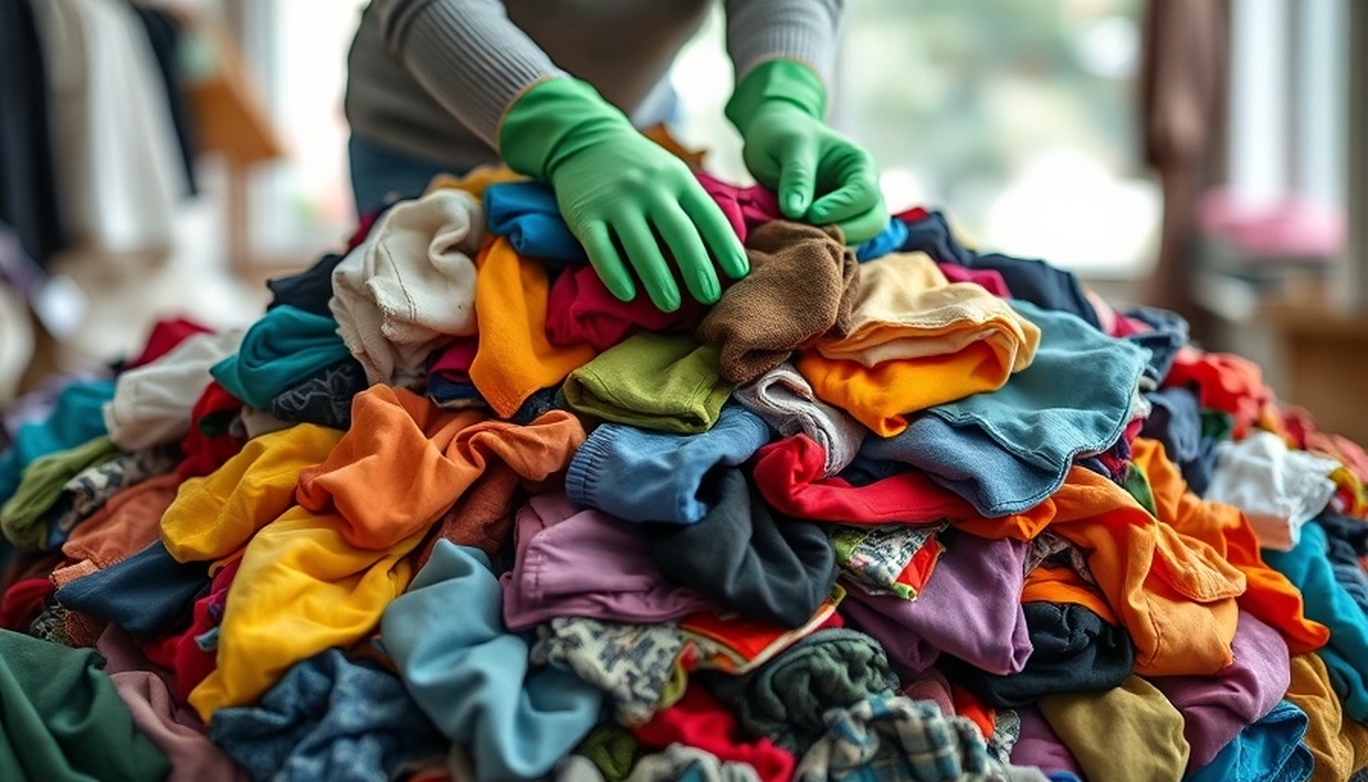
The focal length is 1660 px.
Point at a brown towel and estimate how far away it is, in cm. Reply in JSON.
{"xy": [782, 298], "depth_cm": 152.2}
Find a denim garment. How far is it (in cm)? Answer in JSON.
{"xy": [1026, 420], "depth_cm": 150.4}
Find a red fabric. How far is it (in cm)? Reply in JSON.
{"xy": [840, 498], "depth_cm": 142.2}
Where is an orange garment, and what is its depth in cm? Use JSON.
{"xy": [423, 462], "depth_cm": 143.7}
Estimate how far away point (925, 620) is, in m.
1.392
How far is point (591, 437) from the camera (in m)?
1.454
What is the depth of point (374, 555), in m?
1.437
